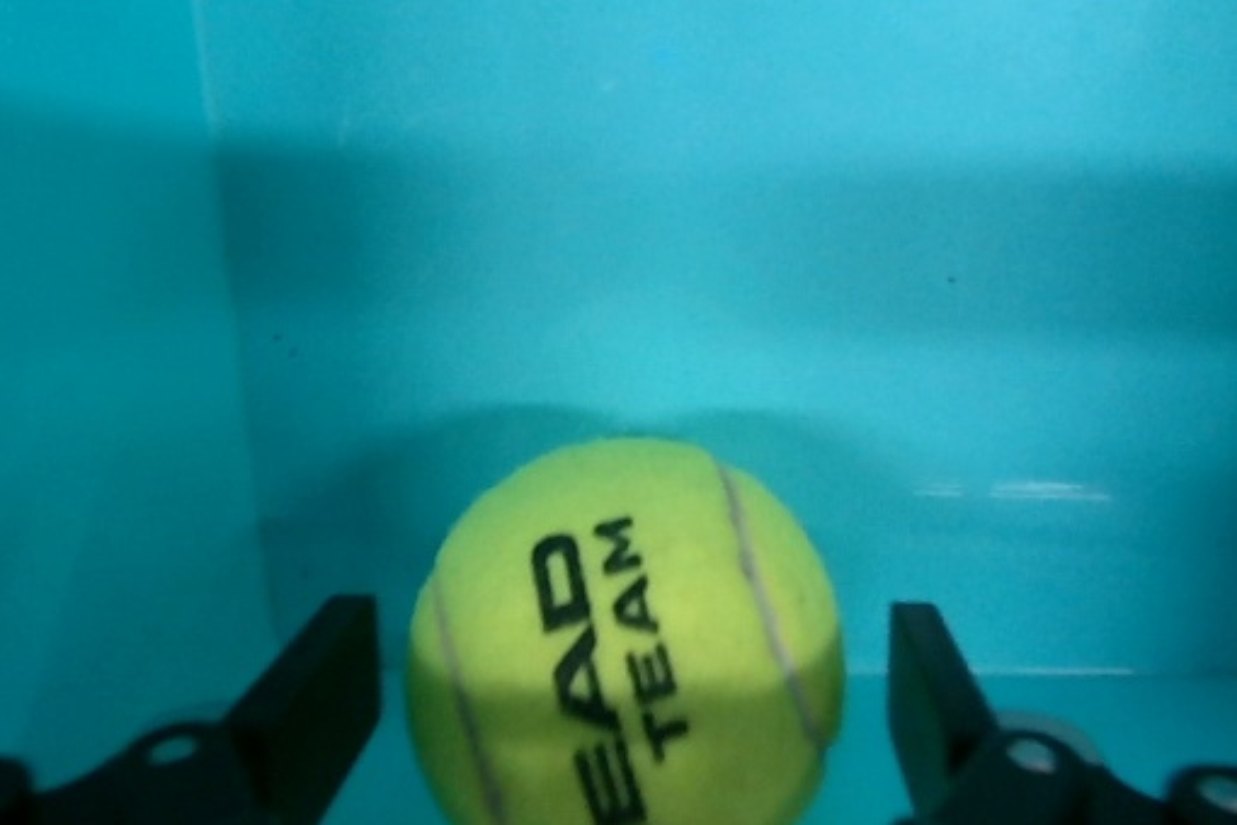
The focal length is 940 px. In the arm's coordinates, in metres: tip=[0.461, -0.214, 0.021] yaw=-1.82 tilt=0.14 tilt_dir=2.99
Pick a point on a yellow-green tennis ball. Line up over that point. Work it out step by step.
Yellow-green tennis ball: at (624, 678)
Where the gripper would land: (640, 629)
Error right in the picture ≈ -0.001 m
Error up in the picture ≈ 0.015 m (as if seen from straight overhead; perspective puts the point's pixel below the landing spot)
Picture right, in the arm's axes = (cos(yaw), sin(yaw)) = (cos(-1.82), sin(-1.82)) = (-0.247, -0.969)
Picture up, in the arm's axes = (-sin(yaw), cos(yaw)) = (0.969, -0.247)
Move = error right × picture right + error up × picture up = -0.001 × (-0.247, -0.969) + 0.015 × (0.969, -0.247) = (0.015, -0.003) m
Goal = tip + move = (0.461, -0.214) + (0.015, -0.003) = (0.476, -0.217) m
Distance to move = √(0.015² + (-0.003)²) = 0.015 m
Lined up before the move (within 0.02 m)? 0.015 < 0.02, so yes
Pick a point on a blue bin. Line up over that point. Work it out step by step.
Blue bin: at (920, 107)
Where the gripper would land: (640, 629)
Error right in the picture ≈ 0.050 m
Error up in the picture ≈ 0.087 m
Picture right, in the arm's axes = (cos(yaw), sin(yaw)) = (cos(-1.82), sin(-1.82)) = (-0.247, -0.969)
Picture up, in the arm's axes = (-sin(yaw), cos(yaw)) = (0.969, -0.247)
Move = error right × picture right + error up × picture up = 0.050 × (-0.247, -0.969) + 0.087 × (0.969, -0.247) = (0.072, -0.070) m
Goal = tip + move = (0.461, -0.214) + (0.072, -0.070) = (0.533, -0.284) m
Distance to move = √(0.072² + (-0.070)²) = 0.100 m
Lined up before the move (within 0.02 m)? 0.100 ≥ 0.02, so no
